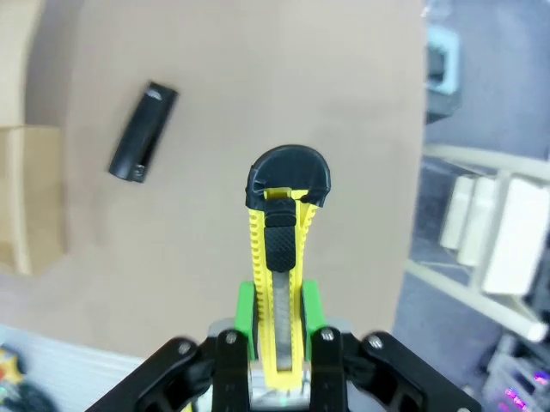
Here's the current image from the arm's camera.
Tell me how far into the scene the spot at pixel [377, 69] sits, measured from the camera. 34.4 centimetres
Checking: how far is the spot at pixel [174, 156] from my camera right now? 35.5 centimetres
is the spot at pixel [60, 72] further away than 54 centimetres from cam no
